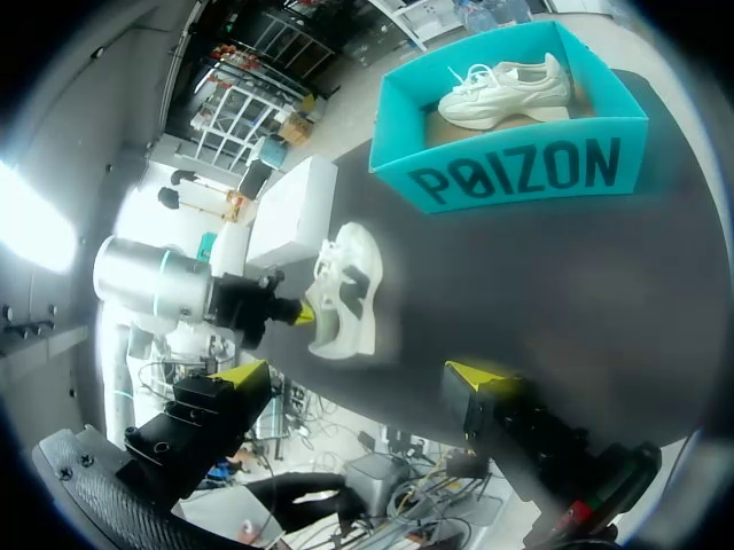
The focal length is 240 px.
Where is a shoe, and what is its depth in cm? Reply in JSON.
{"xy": [348, 269], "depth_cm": 46.7}
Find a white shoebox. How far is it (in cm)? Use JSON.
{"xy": [289, 234], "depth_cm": 60.9}
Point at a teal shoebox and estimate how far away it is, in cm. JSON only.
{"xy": [502, 163], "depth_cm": 24.2}
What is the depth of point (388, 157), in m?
0.37
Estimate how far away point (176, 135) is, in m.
3.27
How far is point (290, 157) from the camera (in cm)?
317.6
